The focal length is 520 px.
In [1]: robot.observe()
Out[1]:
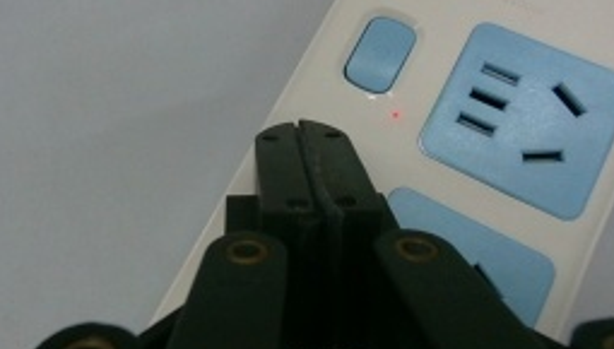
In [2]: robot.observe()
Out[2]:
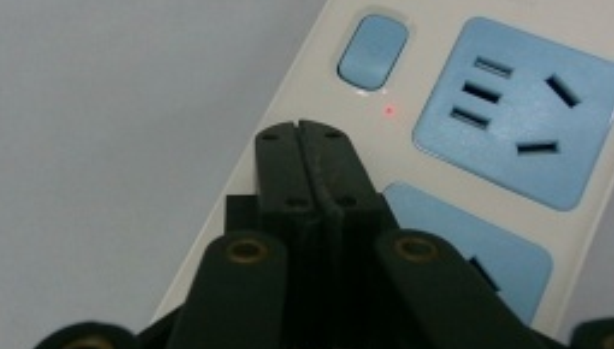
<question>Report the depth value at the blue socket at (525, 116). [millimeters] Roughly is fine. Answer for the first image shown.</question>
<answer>That's 112 mm.</answer>
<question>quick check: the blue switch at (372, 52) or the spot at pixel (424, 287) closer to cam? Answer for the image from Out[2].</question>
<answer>I'd say the spot at pixel (424, 287).</answer>
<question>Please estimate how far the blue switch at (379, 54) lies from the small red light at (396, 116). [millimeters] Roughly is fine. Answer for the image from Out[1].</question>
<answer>About 15 mm apart.</answer>
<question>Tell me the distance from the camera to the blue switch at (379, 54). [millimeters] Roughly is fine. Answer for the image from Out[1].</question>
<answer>Maybe 117 mm.</answer>
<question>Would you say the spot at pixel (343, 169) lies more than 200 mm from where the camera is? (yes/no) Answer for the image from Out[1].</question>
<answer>No</answer>
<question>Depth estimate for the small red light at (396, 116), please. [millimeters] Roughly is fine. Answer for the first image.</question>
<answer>Approximately 114 mm.</answer>
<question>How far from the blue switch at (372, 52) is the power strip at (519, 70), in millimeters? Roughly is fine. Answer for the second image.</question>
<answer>They're about 31 mm apart.</answer>
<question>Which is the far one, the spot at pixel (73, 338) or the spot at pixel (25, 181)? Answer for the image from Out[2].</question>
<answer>the spot at pixel (25, 181)</answer>
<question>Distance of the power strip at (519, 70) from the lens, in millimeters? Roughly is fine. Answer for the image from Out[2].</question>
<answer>The camera is 113 mm from the power strip at (519, 70).</answer>
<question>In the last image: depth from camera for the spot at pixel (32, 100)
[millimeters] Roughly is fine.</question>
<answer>Looks like 157 mm.</answer>
